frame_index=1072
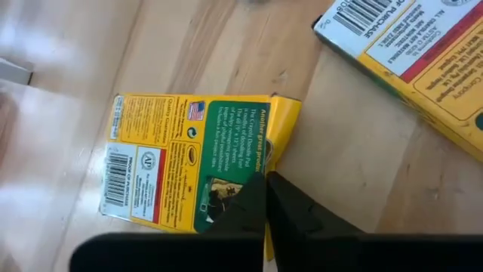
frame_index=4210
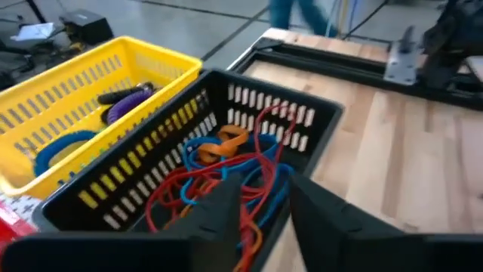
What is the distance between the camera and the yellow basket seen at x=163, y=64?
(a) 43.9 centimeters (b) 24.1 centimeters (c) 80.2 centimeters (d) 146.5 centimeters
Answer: b
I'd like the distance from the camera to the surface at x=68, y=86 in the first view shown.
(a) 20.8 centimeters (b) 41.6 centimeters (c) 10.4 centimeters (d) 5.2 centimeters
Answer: a
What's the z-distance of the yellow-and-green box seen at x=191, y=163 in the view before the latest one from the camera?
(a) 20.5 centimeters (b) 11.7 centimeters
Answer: b
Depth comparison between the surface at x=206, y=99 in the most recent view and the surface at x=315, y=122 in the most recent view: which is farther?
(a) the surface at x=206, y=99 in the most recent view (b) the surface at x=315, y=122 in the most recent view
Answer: a
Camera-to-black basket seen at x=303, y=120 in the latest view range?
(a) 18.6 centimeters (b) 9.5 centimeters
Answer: a
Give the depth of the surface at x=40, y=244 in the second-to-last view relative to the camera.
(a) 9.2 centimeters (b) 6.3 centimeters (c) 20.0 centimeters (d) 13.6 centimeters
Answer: c
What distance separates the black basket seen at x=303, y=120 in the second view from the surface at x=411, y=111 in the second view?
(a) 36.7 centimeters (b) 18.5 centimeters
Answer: a
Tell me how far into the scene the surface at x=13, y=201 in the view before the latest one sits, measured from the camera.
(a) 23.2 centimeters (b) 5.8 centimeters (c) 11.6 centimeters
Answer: a
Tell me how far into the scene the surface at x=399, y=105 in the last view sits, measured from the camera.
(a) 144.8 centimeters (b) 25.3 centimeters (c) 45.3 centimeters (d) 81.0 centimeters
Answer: c
